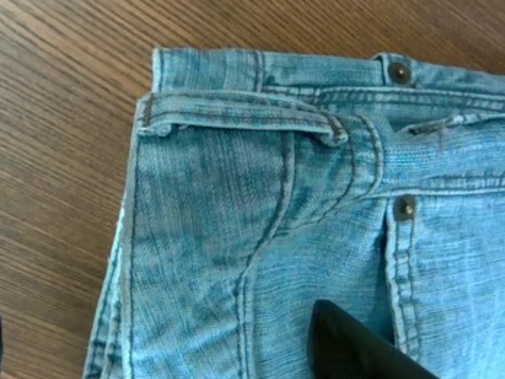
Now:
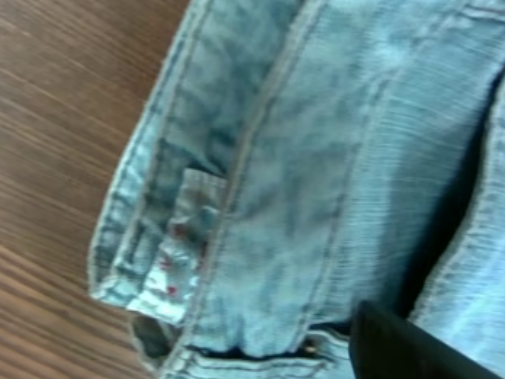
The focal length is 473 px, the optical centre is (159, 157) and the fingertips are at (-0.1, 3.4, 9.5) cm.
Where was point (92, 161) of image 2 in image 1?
[78, 286]
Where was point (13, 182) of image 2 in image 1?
[7, 308]
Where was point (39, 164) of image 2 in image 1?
[31, 291]
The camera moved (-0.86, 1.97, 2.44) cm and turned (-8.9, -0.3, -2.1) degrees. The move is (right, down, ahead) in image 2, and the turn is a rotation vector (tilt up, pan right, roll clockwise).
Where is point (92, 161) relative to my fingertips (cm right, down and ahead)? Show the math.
Match in image 1: (78, 286)
Lens distortion: small
With the camera's turn undone = (78, 286) rotated by (8.9, 0.3, 2.1) degrees = (80, 207)
Parallax in y = 207 - 161 = 46 px
Pixels from centre = 207 - 157 = 50 px
Depth = (focal length × move down - pixels from centre × move ahead) / parallax = (473 × 1.97 - 50 × 2.44) / 46 = (931.81 - 122) / 46 = 809.81 / 46 = 17.6 cm
Right of the camera = (x - centre x) × depth / focal length = (92 - 159) × 17.6 / 473 = -2.5 cm
Down from the camera = (y - centre y) × depth / focal length = (161 - 157) × 17.6 / 473 = 0.1 cm
From the fingertips = (right, down, depth) - fingertips = (-2.5, 0.1, 17.6) - (-0.1, 3.4, 9.5) = (-2.4, -3.3, 8.1) cm
Would closing now pinch that exact spot? no
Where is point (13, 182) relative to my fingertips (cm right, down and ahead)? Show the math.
Match in image 1: (7, 308)
Lens distortion: small
With the camera's turn undone = (7, 308) rotated by (8.9, 0.3, 2.1) degrees = (11, 225)
Parallax in y = 225 - 182 = 43 px
Pixels from centre = 225 - 157 = 68 px
Depth = (focal length × move down - pixels from centre × move ahead) / parallax = (473 × 1.97 - 68 × 2.44) / 43 = (931.81 - 165.92) / 43 = 765.89 / 43 = 17.8 cm
Right of the camera = (x - centre x) × depth / focal length = (13 - 159) × 17.8 / 473 = -5.5 cm
Down from the camera = (y - centre y) × depth / focal length = (182 - 157) × 17.8 / 473 = 0.9 cm
From the fingertips = (right, down, depth) - fingertips = (-5.5, 0.9, 17.8) - (-0.1, 3.4, 9.5) = (-5.4, -2.5, 8.3) cm
Would closing now pinch that exact spot? no
